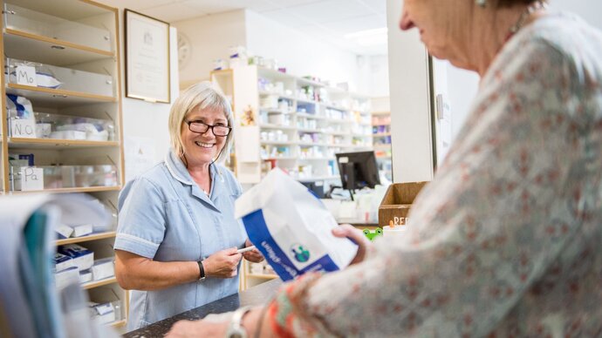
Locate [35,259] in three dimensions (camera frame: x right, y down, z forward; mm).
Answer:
(-302, 103, 564)

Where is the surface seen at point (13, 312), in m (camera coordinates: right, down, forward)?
(-0.31, 0.16, 0.54)

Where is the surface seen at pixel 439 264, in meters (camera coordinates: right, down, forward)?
(0.16, 0.11, 0.59)

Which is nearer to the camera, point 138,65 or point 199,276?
point 199,276

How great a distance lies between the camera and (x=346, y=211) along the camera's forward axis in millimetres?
3643

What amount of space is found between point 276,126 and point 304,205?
20.9 feet

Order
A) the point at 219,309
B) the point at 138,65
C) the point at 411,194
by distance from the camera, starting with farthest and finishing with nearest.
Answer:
1. the point at 138,65
2. the point at 411,194
3. the point at 219,309

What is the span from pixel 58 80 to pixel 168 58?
1.18 metres

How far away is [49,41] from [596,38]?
369 centimetres

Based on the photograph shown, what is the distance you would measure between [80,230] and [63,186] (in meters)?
0.39

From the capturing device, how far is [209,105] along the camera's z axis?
2.10m

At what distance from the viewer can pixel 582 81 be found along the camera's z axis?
0.59m

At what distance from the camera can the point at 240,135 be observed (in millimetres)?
6895

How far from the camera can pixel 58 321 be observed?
58 centimetres

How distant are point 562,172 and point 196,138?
5.54 ft

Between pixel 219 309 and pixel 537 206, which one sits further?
pixel 219 309

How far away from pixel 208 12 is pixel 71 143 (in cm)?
448

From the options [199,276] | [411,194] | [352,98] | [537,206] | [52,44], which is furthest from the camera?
[352,98]

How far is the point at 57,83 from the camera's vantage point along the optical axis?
370 cm

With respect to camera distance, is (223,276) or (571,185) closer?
(571,185)

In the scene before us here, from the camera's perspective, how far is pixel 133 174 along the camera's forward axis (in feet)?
13.8

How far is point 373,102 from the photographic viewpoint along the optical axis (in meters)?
11.5

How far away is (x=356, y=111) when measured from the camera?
10430 millimetres
